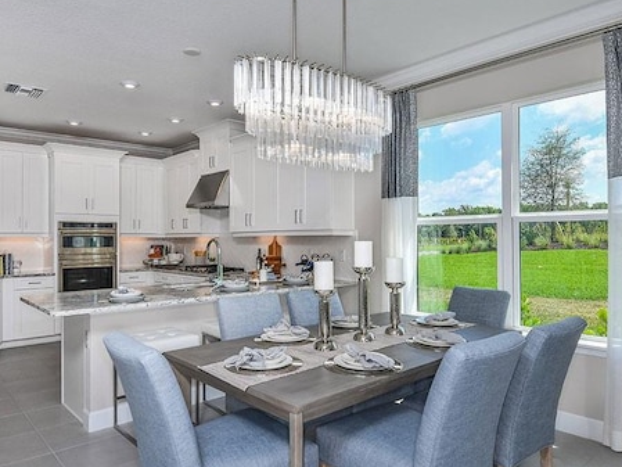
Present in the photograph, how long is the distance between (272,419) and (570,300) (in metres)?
2.43

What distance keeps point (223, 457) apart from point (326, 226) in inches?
120

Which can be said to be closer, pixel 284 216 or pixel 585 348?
pixel 585 348

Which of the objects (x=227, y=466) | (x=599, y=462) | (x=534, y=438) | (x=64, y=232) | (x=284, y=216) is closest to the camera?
(x=227, y=466)

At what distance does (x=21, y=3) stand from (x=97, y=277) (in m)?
4.11

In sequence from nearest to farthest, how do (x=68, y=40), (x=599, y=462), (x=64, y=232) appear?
(x=599, y=462) → (x=68, y=40) → (x=64, y=232)

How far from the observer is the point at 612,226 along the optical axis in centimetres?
301

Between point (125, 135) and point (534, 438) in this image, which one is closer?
point (534, 438)

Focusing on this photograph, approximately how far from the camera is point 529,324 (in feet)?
11.8

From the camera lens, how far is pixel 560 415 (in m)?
3.30

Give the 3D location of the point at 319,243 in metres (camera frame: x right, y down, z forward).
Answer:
(0.09, 0.11, 5.16)

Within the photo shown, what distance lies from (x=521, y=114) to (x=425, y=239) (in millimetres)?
1302

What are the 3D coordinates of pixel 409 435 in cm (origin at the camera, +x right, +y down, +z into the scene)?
(42, 86, 198)

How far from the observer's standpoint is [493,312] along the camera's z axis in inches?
127

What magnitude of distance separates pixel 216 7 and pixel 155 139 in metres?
4.19

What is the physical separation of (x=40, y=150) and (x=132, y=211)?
1425mm

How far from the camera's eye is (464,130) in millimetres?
3987

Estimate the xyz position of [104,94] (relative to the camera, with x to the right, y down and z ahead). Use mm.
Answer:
(-2088, -1401, 4617)

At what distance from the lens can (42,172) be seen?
600 centimetres

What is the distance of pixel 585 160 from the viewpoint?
3346 millimetres

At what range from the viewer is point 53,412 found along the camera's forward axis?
3532 mm

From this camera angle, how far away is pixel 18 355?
5.24 metres

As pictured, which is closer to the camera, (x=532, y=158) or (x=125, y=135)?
(x=532, y=158)
